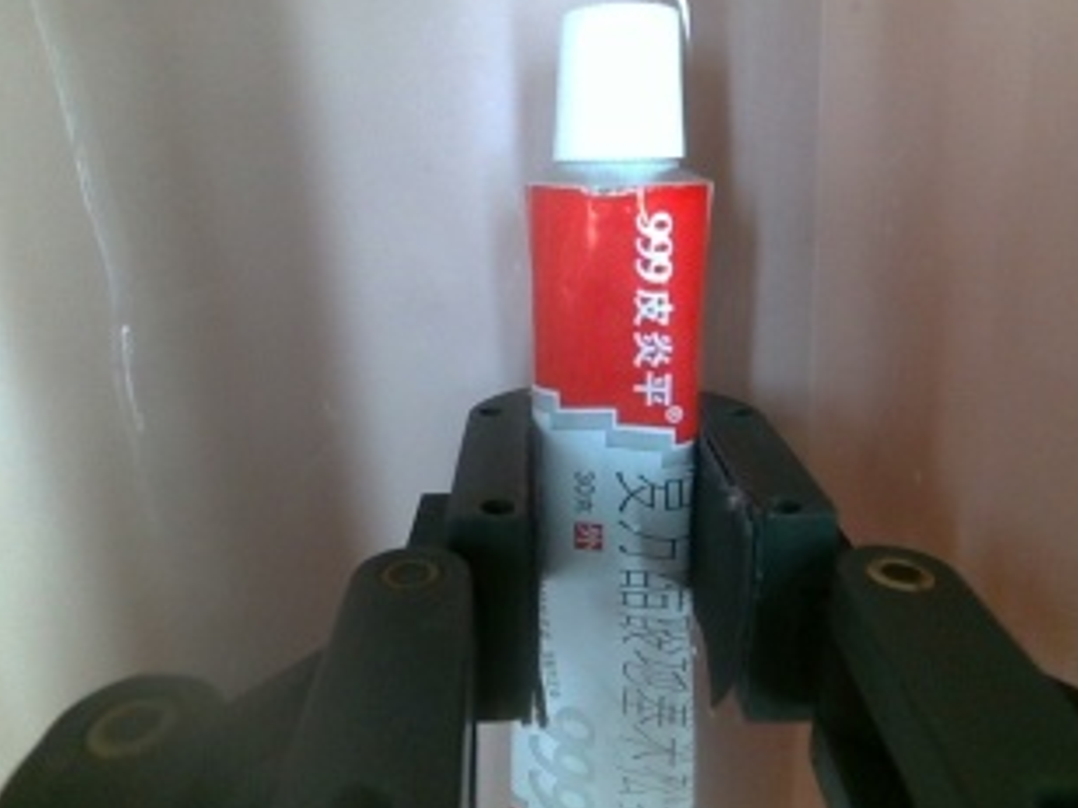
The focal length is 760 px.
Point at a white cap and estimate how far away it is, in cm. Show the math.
Location: (617, 85)
Endpoints: (558, 83), (680, 83)
Size in the image = 680 - 558 = 122 px
Real size ≈ 1.2 cm
Depth = focal length · real size / size in the image = 760 · 1.2 / 122 = 7.5 cm
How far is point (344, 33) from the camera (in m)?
0.095
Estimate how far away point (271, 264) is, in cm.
10.3
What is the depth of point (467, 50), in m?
0.097
